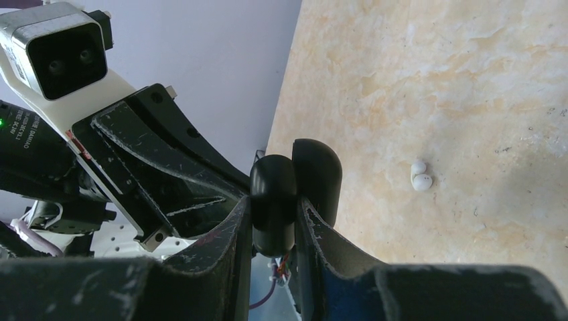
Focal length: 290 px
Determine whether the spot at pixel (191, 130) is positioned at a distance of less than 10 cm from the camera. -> No.
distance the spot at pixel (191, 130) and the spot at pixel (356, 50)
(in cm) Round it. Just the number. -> 30
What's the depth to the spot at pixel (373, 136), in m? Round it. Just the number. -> 0.35
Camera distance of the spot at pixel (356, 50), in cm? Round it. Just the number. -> 40
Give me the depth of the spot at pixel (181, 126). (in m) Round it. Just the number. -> 0.19
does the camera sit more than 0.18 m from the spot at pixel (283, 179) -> No.
